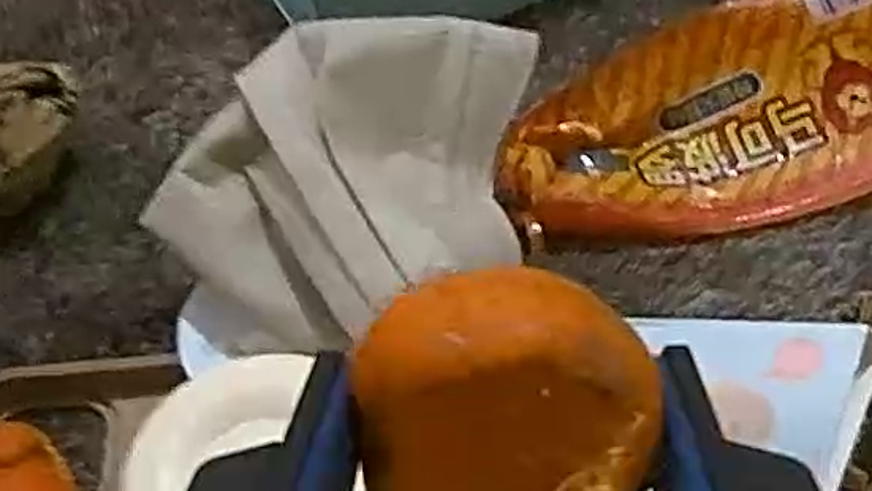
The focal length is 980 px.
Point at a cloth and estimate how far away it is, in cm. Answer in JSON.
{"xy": [339, 182], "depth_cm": 19.7}
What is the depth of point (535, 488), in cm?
10.3
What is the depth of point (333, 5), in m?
0.276
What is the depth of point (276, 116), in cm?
20.7
